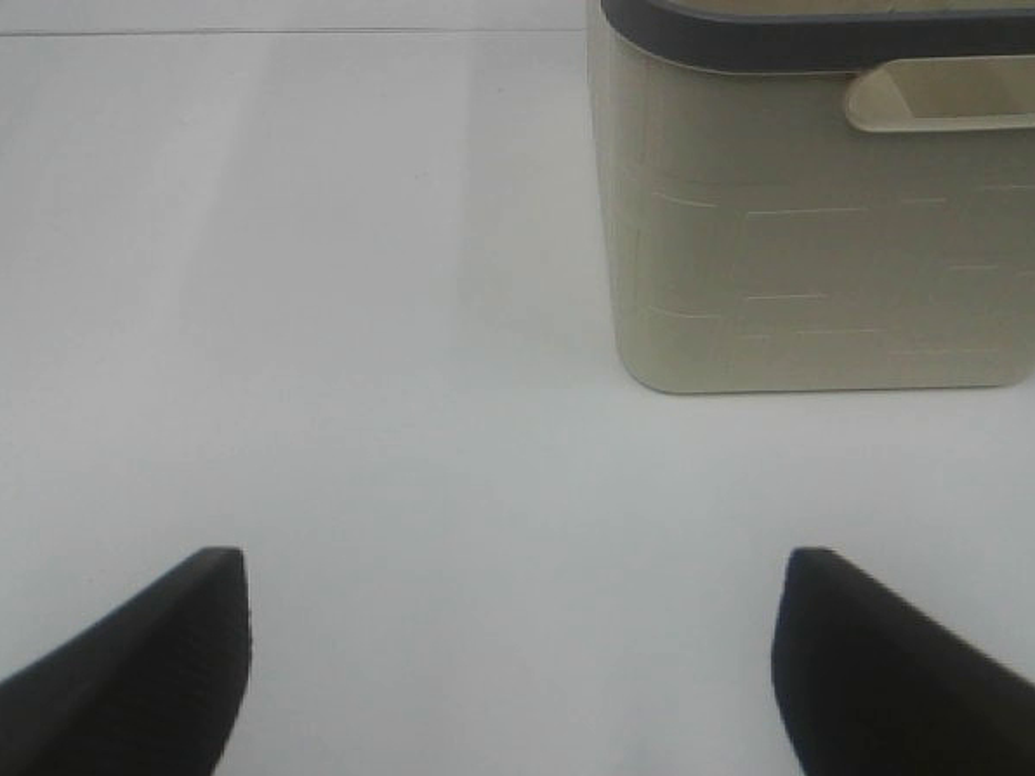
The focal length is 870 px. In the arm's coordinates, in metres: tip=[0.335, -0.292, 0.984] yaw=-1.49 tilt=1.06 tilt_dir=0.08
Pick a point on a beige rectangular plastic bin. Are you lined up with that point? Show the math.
Beige rectangular plastic bin: at (824, 261)
Where the gripper would land if lowered vertically: below the picture
Offset right in the picture ≈ 0.122 m
Offset up in the picture ≈ 0.195 m
Picture right, in the arm's axes = (cos(yaw), sin(yaw)) = (cos(-1.49), sin(-1.49)) = (0.081, -0.997)
Picture up, in the arm's axes = (-sin(yaw), cos(yaw)) = (0.997, 0.081)
Move = offset right * picture right + offset up * picture up = 0.122 * (0.081, -0.997) + 0.195 * (0.997, 0.081) = (0.204, -0.106) m
Target = tip + move = (0.335, -0.292) + (0.204, -0.106) = (0.539, -0.398) m
Distance to move = sqrt(0.204^2 + (-0.106)^2) = 0.230 m
Lined up (within 0.02 m)? 0.230 >= 0.02, so no
